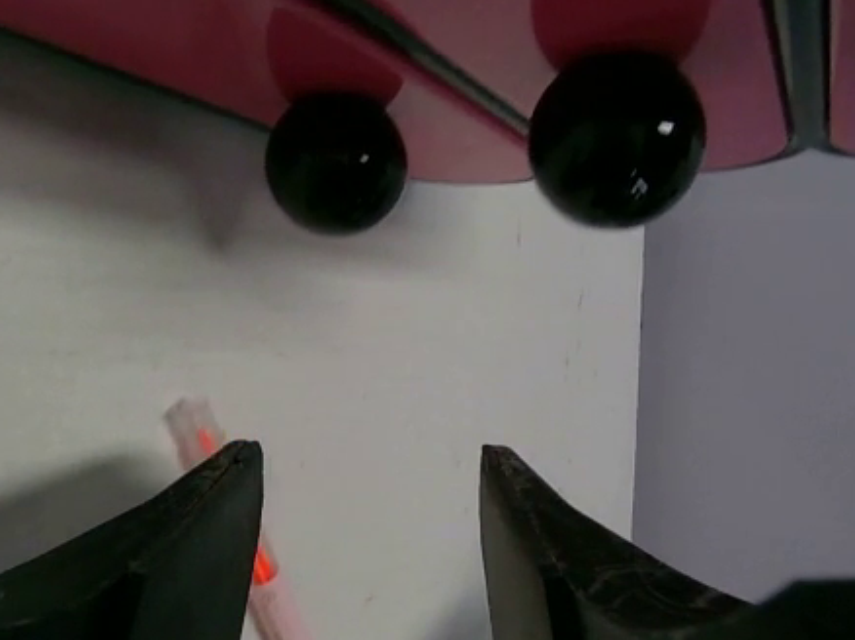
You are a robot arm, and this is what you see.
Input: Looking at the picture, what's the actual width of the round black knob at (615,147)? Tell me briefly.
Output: 1.1 inches, roughly.
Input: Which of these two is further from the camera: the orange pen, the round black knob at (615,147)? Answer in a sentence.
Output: The orange pen is further.
